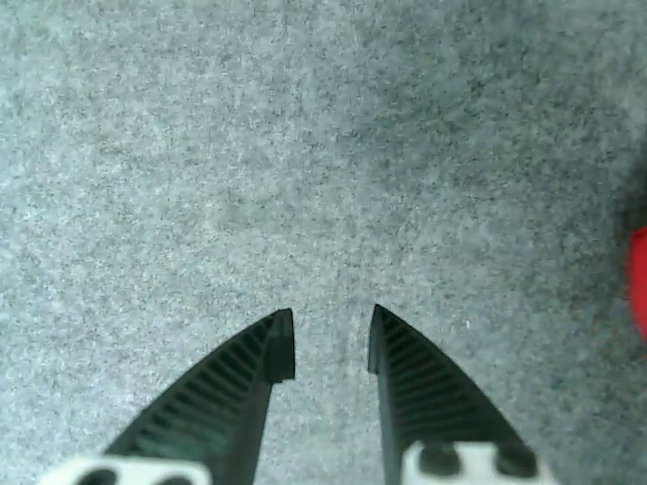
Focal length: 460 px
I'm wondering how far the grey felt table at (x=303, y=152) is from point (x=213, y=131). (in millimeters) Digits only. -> 40
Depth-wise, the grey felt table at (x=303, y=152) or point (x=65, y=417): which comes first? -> grey felt table at (x=303, y=152)
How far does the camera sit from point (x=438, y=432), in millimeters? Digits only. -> 84
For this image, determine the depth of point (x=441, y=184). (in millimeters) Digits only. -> 198
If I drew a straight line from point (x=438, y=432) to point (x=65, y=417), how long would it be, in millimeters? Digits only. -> 223
